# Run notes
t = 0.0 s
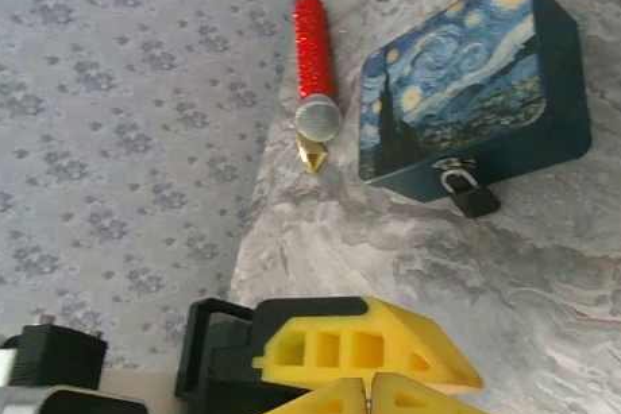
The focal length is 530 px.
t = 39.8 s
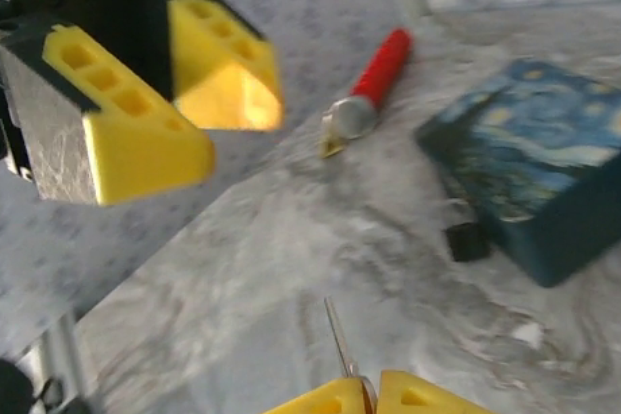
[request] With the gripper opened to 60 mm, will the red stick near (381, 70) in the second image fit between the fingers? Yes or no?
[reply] Yes.
